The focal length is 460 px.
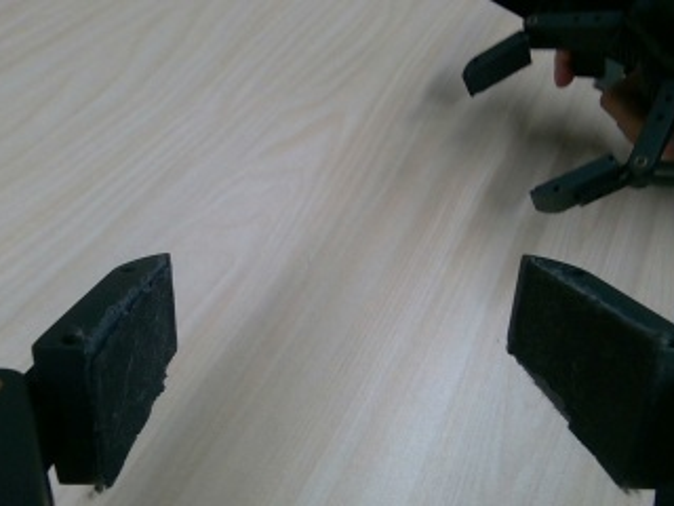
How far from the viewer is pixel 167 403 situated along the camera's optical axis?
0.18 m

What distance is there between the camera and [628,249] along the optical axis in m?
0.30

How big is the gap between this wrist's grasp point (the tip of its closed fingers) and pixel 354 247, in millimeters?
135

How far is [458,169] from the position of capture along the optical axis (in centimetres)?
29.8

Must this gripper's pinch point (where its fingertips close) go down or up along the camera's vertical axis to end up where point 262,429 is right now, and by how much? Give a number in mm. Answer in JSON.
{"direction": "down", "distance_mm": 67}

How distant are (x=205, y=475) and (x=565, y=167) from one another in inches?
11.62

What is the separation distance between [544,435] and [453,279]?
3.40 inches

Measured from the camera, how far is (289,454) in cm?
18.9

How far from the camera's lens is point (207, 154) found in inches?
9.91

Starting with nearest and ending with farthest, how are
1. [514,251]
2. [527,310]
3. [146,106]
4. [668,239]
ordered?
[527,310]
[146,106]
[514,251]
[668,239]

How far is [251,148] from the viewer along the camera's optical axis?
262 mm

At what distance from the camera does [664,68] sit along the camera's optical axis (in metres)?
0.23

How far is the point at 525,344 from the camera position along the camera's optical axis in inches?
3.70

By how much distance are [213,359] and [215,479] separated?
48 mm

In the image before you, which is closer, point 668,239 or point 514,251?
point 514,251

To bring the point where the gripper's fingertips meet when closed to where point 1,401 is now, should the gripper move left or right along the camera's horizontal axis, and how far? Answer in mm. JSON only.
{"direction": "left", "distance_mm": 45}

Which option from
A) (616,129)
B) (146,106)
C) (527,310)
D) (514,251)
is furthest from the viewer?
(616,129)

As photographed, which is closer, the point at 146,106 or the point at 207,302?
the point at 207,302

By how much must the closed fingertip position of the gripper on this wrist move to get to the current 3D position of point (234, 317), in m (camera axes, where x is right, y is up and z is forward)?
(-0.049, -0.023, 0.097)

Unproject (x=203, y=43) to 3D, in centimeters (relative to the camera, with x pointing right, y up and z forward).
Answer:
(-8.8, 13.8, 29.4)

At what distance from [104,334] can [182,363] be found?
0.454 feet

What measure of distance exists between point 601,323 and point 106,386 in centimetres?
7.8

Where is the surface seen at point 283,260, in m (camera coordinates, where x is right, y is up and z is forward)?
(-0.028, -0.004, 0.232)

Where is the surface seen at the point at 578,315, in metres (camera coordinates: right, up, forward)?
(0.041, -0.011, 0.081)

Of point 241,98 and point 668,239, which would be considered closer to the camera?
point 241,98

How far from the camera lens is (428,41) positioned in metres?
0.36

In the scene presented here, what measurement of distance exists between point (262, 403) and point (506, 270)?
0.16 metres
